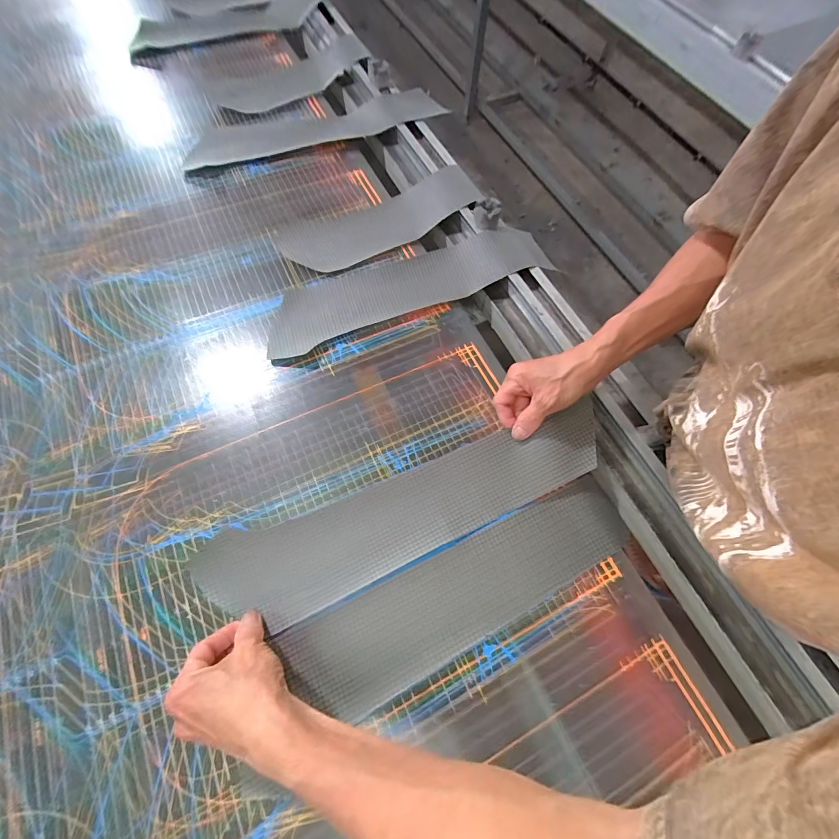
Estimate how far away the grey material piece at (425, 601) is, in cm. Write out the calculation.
Opposite edges: (293, 691), (616, 511)
Actual span ≈ 39.5 cm
Span in the image = √((616 - 293)² + (691 - 511)²) = 370 px
Focal length ≈ 360 px
Distance = focal length · actual span / span in the image = 360 · 39.5 / 370 = 38.4 cm
